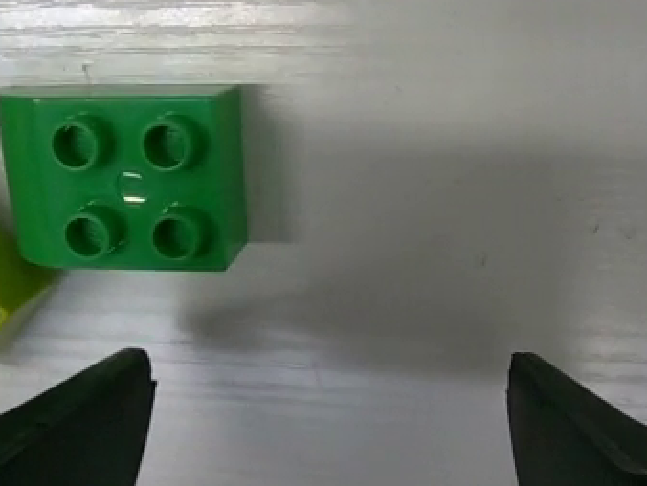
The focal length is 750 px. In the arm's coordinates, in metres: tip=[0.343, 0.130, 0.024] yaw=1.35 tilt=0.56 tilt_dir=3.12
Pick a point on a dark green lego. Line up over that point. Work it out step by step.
Dark green lego: pixel (123, 173)
Spot straight below the gripper: (334, 346)
Gap right in the image ≈ -0.034 m
Gap up in the image ≈ 0.041 m
Image right, in the arm's axes = (cos(yaw), sin(yaw)) = (cos(1.35), sin(1.35)) = (0.219, 0.976)
Image up, in the arm's axes = (-sin(yaw), cos(yaw)) = (-0.976, 0.219)
Move = gap right × image right + gap up × image up = -0.034 × (0.219, 0.976) + 0.041 × (-0.976, 0.219) = (-0.047, -0.024) m
Target = tip + move = (0.343, 0.130) + (-0.047, -0.024) = (0.296, 0.106) m
Distance to move = √((-0.047)² + (-0.024)²) = 0.053 m
Lined up to begin with (within 0.02 m)? 0.053 ≥ 0.02, so no
